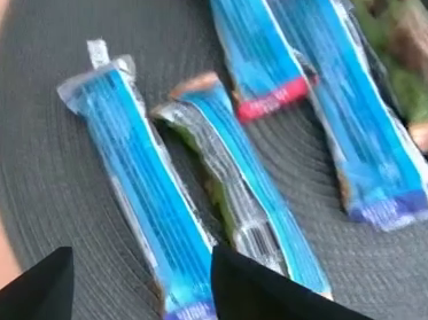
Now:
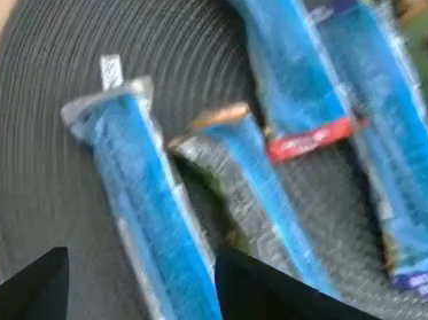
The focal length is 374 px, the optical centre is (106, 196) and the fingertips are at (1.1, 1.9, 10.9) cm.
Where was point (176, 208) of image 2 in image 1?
[159, 164]
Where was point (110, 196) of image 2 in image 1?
[103, 158]
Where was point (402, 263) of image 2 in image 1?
[354, 198]
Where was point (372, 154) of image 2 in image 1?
[324, 106]
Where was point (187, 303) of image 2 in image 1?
[173, 241]
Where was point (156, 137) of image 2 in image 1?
[140, 105]
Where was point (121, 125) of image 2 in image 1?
[109, 98]
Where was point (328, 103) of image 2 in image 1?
[285, 67]
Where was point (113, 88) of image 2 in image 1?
[101, 67]
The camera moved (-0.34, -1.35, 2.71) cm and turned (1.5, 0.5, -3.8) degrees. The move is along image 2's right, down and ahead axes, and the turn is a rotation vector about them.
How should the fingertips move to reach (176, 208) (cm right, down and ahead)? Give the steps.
In image 1: (159, 164)
Lens distortion: small
Without the rotation = (159, 164) rotated by (-1.5, -0.5, 3.8) degrees = (157, 177)
Shift in y = 177 − 208 = -31 px
Pixels from centre = 177 − 196 = -19 px
Depth = (focal length × move down − pixels from centre × move ahead) / shift = (374 × (-1.35) − (-19) × 2.71) / (-31) = (-504.9 − (-51.49)) / (-31) = -453.41 / (-31) = 14.6 cm
Right of the camera = (x − centre x) × depth / focal length = (176 − 106) × 14.6 / 374 = 2.7 cm
Down from the camera = (y − centre y) × depth / focal length = (208 − 196) × 14.6 / 374 = 0.5 cm
Offset = (right, down, depth) − fingertips = (2.7, 0.5, 14.6) − (1.1, 1.9, 10.9) = (1.6, -1.4, 3.7) cm
Is that point where the fingertips would close? no
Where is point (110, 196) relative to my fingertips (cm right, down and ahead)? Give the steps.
In image 1: (103, 158)
Lens distortion: small
Without the rotation = (103, 158) rotated by (-1.5, -0.5, 3.8) degrees = (102, 168)
Shift in y = 168 − 196 = -28 px
Pixels from centre = 168 − 196 = -28 px
Depth = (focal length × move down − pixels from centre × move ahead) / shift = (374 × (-1.35) − (-28) × 2.71) / (-28) = (-504.9 − (-75.88)) / (-28) = -429.02 / (-28) = 15.3 cm
Right of the camera = (x − centre x) × depth / focal length = (110 − 106) × 15.3 / 374 = 0.2 cm
Down from the camera = (y − centre y) × depth / focal length = (196 − 196) × 15.3 / 374 = 0.0 cm
Offset = (right, down, depth) − fingertips = (0.2, 0.0, 15.3) − (1.1, 1.9, 10.9) = (-0.9, -1.9, 4.4) cm
Is that point where the fingertips would close? no
